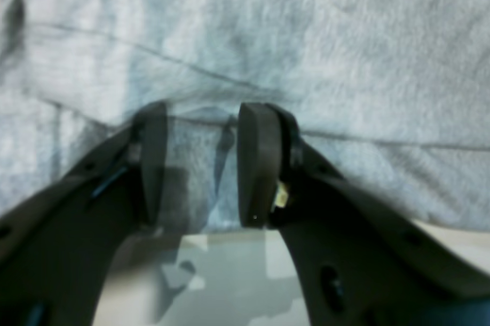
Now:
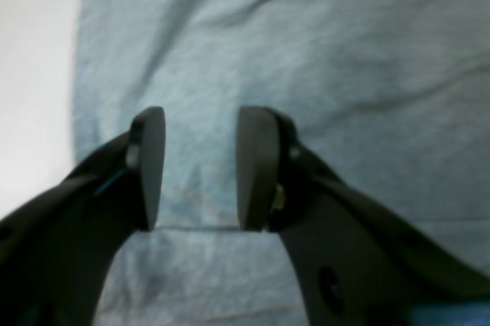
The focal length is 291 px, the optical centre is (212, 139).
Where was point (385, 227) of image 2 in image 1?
on the gripper
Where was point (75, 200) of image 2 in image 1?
on the gripper
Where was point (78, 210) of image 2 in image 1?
on the gripper
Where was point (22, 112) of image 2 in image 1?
out of view
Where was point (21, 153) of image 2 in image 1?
out of view
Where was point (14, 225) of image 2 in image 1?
on the gripper
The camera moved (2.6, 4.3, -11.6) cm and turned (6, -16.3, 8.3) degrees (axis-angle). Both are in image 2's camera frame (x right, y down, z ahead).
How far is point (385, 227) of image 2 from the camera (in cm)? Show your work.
Same point in image 1: it moves with the camera, so can't triangulate
Estimated depth ≈ 6.1 cm
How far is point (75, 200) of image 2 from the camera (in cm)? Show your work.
Same point in image 1: it moves with the camera, so can't triangulate
Estimated depth ≈ 7.1 cm
